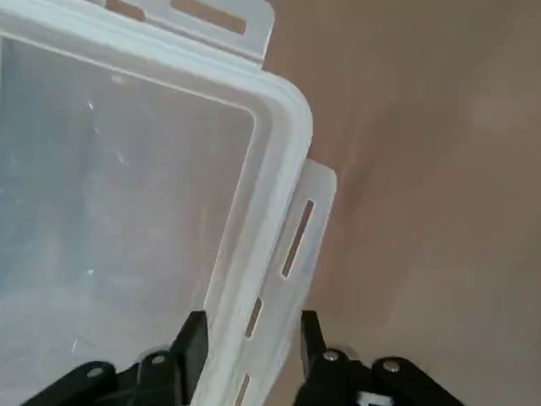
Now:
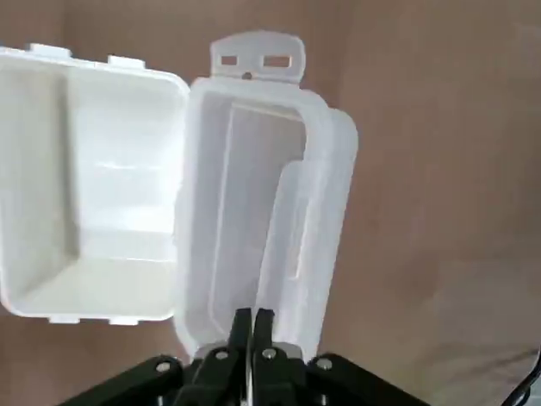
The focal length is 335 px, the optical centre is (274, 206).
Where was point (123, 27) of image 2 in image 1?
out of view
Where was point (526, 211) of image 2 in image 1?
out of view
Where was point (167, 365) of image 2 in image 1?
on the gripper
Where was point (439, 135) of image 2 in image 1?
[459, 182]
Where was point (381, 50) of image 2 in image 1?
[380, 10]
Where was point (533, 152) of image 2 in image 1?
out of view
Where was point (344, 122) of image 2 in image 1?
moved
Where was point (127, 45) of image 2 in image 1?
out of view
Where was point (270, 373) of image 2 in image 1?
on the gripper
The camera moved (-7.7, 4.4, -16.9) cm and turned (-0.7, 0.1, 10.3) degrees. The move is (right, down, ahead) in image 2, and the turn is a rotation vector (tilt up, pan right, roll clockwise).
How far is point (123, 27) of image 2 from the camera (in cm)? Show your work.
In image 1: out of view, so can't triangulate
Estimated depth ≈ 32.2 cm
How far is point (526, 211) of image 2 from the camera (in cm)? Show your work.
In image 1: out of view, so can't triangulate
Estimated depth ≈ 45.7 cm
